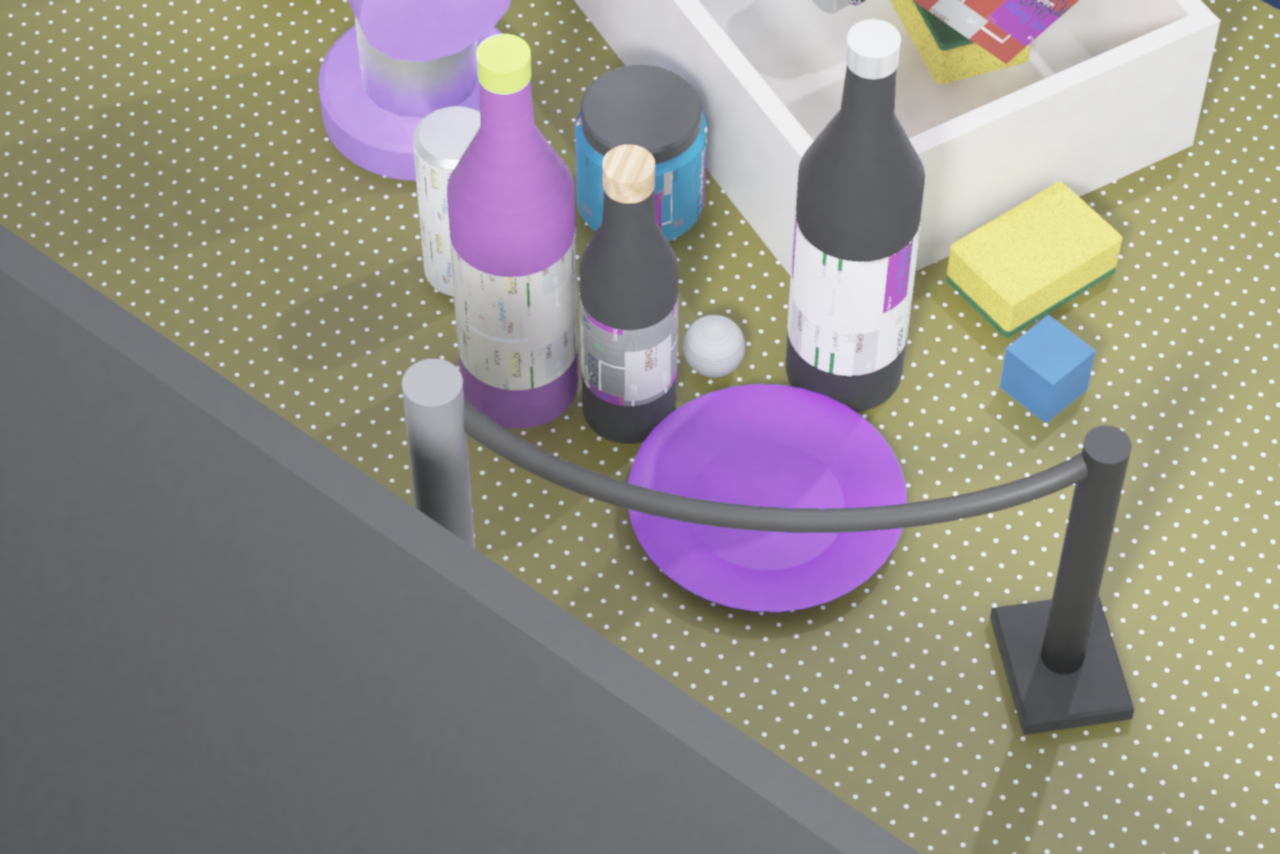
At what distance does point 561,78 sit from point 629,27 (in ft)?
0.211

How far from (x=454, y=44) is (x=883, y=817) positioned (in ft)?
1.911

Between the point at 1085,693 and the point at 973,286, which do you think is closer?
the point at 1085,693

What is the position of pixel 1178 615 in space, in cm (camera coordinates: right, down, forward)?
(32.7, 11.5, 181.0)

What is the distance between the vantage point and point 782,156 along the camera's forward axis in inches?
74.80

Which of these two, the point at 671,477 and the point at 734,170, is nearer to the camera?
the point at 671,477

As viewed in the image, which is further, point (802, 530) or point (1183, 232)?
point (1183, 232)

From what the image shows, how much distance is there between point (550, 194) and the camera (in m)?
1.744

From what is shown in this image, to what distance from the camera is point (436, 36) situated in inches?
75.83

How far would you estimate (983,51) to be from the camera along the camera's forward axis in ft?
6.743

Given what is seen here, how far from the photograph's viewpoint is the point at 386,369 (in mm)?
1923

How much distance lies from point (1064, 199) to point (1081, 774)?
41.6cm

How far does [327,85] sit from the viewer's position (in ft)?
6.646

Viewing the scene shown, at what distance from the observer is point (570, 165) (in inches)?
79.88

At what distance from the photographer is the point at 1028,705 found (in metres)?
1.754

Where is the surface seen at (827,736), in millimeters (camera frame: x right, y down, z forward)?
(111, 183, 1759)

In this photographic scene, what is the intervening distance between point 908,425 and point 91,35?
655 millimetres
